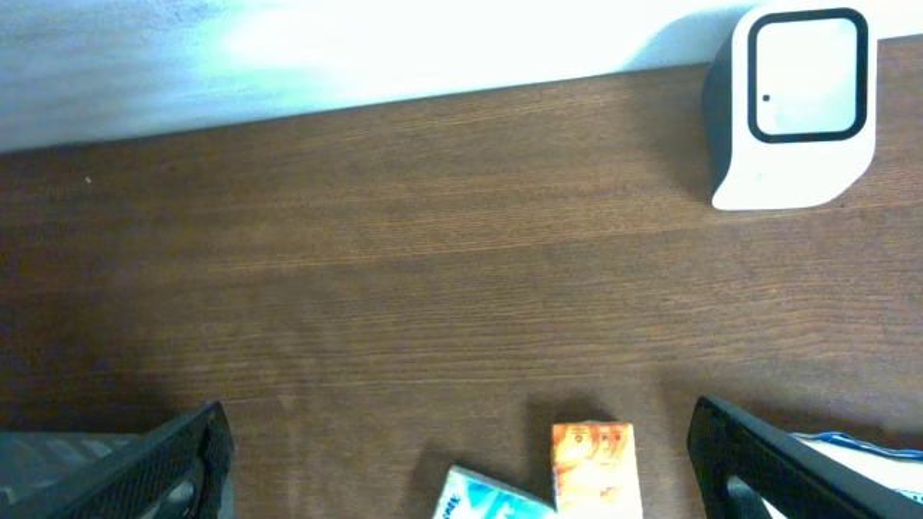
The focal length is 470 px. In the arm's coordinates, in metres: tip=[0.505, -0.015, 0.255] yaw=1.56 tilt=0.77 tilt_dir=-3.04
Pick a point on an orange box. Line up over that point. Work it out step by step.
Orange box: at (594, 464)
Going straight down, the gripper lands at: (502, 415)
Error right in the image ≈ 0.060 m
Error up in the image ≈ -0.031 m
Image right, in the arm's axes = (cos(yaw), sin(yaw)) = (cos(1.56), sin(1.56)) = (0.011, 1.000)
Image up, in the arm's axes = (-sin(yaw), cos(yaw)) = (-1.000, 0.011)
Move = error right × image right + error up × image up = 0.060 × (0.011, 1.000) + (-0.031) × (-1.000, 0.011) = (0.032, 0.060) m
Goal = tip + move = (0.505, -0.015) + (0.032, 0.060) = (0.537, 0.045) m
Distance to move = √(0.032² + 0.060²) = 0.068 m
Lined up before moving (within 0.02 m)? 0.068 ≥ 0.02, so no
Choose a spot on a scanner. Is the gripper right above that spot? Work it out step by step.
Scanner: at (792, 107)
Going straight down, the gripper lands at: (502, 415)
Error right in the image ≈ 0.202 m
Error up in the image ≈ 0.197 m
Image right, in the arm's axes = (cos(yaw), sin(yaw)) = (cos(1.56), sin(1.56)) = (0.011, 1.000)
Image up, in the arm's axes = (-sin(yaw), cos(yaw)) = (-1.000, 0.011)
Move = error right × image right + error up × image up = 0.202 × (0.011, 1.000) + 0.197 × (-1.000, 0.011) = (-0.195, 0.204) m
Goal = tip + move = (0.505, -0.015) + (-0.195, 0.204) = (0.310, 0.189) m
Distance to move = √((-0.195)² + 0.204²) = 0.282 m
Lined up (within 0.02 m)? 0.282 ≥ 0.02, so no
